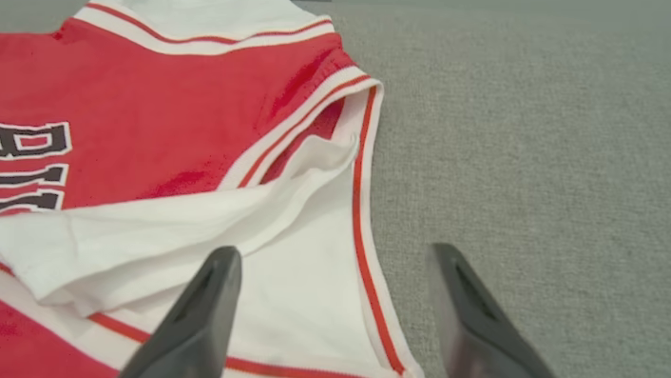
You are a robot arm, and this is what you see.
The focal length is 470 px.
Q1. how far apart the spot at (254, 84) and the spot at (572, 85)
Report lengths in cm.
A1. Around 18.0 cm, point to point.

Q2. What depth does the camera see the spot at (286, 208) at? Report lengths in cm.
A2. About 18.3 cm from the camera.

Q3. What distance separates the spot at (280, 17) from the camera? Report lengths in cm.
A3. The depth is 29.8 cm.

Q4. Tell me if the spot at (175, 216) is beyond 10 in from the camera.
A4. No.

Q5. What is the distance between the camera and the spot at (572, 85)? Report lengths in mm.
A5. Around 276 mm.

